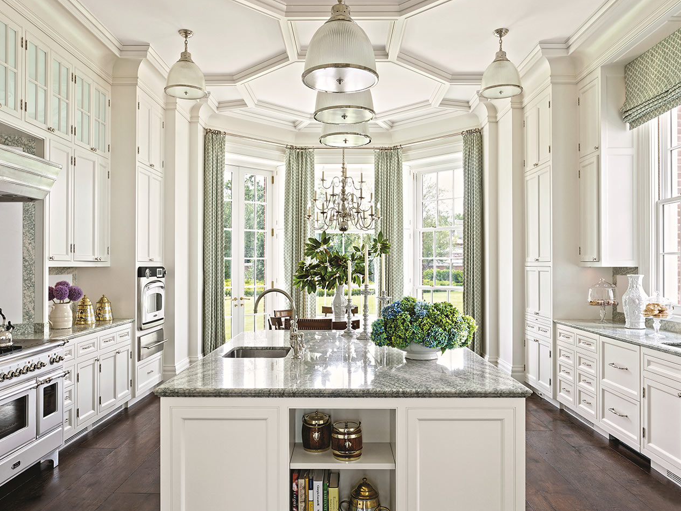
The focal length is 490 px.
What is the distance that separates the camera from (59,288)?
380 centimetres

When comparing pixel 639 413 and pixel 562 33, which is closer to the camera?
pixel 639 413

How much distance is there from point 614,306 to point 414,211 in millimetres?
3204

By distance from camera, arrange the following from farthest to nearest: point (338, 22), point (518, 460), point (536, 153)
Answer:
point (536, 153), point (338, 22), point (518, 460)

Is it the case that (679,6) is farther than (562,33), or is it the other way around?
(562,33)

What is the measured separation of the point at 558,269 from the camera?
452 cm

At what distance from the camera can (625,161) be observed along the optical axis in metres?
4.16

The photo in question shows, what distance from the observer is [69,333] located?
3.57m

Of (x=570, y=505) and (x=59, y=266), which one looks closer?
(x=570, y=505)

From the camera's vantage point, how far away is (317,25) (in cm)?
417

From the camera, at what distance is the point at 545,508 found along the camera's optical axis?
2.68m

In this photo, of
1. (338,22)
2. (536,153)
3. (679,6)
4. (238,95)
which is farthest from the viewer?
(238,95)

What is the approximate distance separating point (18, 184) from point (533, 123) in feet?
14.8

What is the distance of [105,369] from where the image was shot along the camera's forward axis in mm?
4031

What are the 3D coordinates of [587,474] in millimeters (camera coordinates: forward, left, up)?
(3118, -1573, -1392)

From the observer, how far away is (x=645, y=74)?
389 centimetres

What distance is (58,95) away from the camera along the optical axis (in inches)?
151

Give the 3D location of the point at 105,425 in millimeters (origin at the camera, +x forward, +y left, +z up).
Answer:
(4154, 1987, -1432)

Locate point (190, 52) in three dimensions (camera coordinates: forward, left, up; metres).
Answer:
(4.73, 1.45, 1.96)

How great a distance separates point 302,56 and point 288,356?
3.18 m

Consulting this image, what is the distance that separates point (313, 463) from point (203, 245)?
4.52 meters

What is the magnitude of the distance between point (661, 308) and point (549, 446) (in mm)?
1292

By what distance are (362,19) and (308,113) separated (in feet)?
8.56
